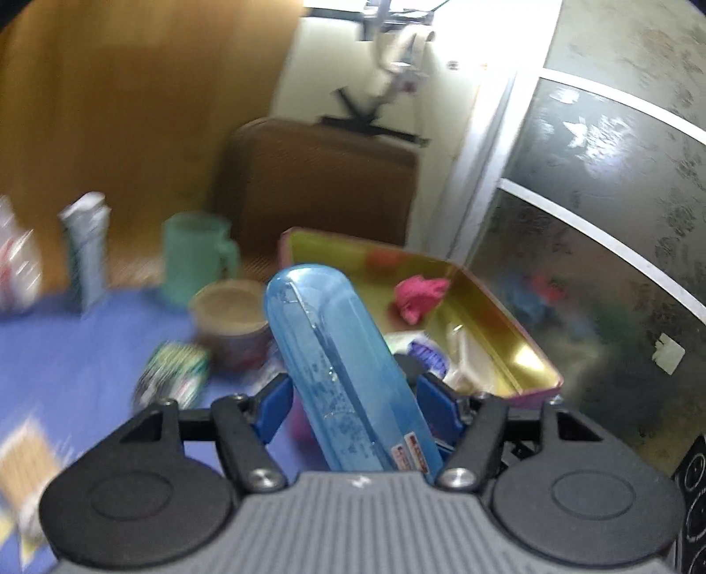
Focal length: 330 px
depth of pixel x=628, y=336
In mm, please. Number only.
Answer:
432
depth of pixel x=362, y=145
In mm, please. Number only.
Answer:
476
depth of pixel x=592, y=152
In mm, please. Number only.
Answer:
442
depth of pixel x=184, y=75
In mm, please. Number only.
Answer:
290
